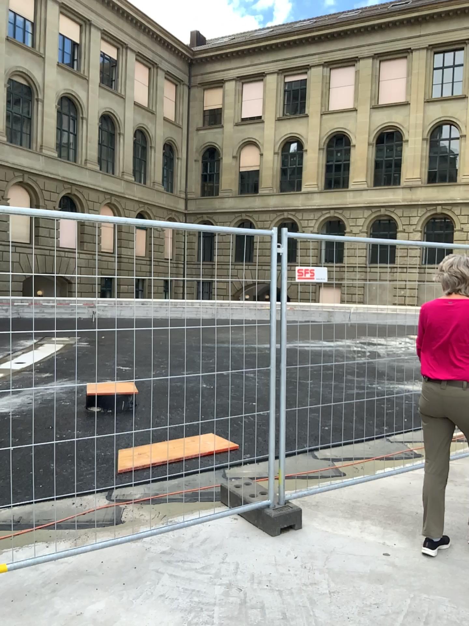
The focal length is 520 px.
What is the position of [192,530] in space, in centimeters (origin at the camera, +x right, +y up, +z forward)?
(-28, -142, 337)

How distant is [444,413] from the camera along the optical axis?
121 inches

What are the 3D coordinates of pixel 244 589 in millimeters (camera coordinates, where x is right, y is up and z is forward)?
(46, -1461, 2738)

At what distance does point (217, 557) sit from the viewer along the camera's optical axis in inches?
120

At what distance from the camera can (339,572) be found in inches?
114

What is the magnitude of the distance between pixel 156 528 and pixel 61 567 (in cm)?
65

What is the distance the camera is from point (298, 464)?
4605mm

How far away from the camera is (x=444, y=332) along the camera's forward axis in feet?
10.1

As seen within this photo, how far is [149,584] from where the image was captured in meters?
2.76

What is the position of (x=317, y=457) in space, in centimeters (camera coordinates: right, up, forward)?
(75, -134, 478)

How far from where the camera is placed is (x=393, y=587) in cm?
276

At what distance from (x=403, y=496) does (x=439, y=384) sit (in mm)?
1282

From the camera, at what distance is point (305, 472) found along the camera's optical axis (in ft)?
14.6

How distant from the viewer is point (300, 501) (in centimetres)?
386
